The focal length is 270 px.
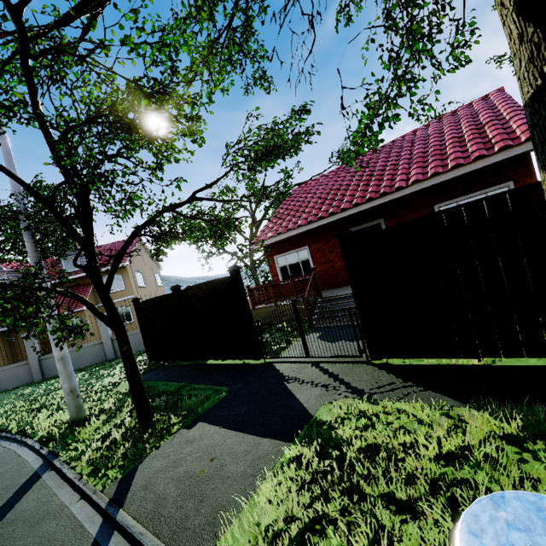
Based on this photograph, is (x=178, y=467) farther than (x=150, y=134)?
No

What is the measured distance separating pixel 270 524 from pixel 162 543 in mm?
1120

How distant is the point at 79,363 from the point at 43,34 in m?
14.4

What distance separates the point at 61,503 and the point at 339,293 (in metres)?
8.51

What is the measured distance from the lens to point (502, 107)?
927 centimetres

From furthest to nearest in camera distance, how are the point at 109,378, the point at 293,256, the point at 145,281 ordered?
1. the point at 145,281
2. the point at 293,256
3. the point at 109,378

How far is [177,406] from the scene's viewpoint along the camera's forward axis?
5.95m

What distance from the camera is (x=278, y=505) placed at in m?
2.81

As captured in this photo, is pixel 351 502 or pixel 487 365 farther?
pixel 487 365

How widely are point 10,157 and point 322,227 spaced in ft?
32.3

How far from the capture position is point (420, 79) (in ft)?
18.4

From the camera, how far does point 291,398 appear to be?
483 cm

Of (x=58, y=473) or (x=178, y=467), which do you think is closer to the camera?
(x=178, y=467)

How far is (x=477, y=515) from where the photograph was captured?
1.31 metres

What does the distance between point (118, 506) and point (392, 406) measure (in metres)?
3.81

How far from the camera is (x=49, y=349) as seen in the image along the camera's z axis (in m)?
21.8

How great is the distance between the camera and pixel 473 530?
4.14 feet

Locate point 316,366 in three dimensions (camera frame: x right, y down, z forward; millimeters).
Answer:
(962, 2045, 5977)

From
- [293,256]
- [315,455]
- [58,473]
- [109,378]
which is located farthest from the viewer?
[293,256]

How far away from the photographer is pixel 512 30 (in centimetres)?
181

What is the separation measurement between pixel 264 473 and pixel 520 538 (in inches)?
107

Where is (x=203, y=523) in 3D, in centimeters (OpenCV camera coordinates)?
(-73, 262, 286)

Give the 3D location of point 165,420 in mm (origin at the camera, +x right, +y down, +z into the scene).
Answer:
(-2131, 2906, 5391)
